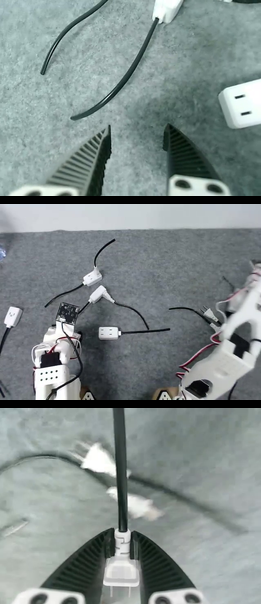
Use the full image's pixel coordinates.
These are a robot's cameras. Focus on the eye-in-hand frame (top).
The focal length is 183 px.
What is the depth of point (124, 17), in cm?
18.4
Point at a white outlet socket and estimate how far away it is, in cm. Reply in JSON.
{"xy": [243, 107], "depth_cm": 12.7}
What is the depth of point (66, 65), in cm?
18.6
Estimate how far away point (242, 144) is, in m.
0.138
